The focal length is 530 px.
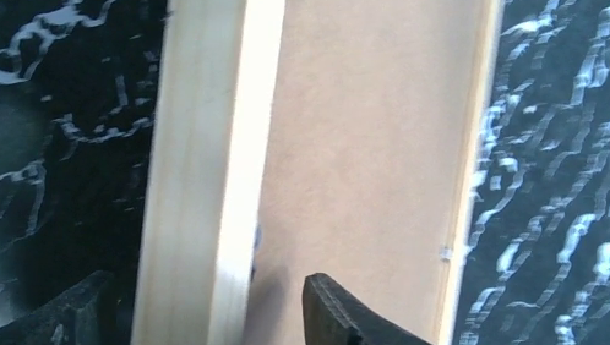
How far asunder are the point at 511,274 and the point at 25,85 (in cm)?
39.3

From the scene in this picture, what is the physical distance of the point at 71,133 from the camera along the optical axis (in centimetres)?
28.2

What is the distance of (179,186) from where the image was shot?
108 mm

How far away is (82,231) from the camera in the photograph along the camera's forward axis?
0.937 feet

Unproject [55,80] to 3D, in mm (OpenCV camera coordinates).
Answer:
(-135, -51, 278)

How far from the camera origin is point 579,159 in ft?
1.622

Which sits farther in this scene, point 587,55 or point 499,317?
point 587,55

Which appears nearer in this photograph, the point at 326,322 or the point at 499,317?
the point at 326,322

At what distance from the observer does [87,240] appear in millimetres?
287

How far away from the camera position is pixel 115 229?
29.5cm

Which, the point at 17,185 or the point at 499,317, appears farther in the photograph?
the point at 499,317

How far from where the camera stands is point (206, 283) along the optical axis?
102 millimetres

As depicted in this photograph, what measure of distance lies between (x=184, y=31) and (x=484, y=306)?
39.9cm

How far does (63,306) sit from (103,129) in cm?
20.2

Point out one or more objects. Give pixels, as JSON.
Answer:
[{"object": "brown board", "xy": [363, 166]}]

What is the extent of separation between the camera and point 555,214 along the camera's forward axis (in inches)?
19.00

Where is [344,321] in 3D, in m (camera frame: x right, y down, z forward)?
(0.008, 0.029, 0.104)

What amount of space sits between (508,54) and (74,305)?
0.416 m
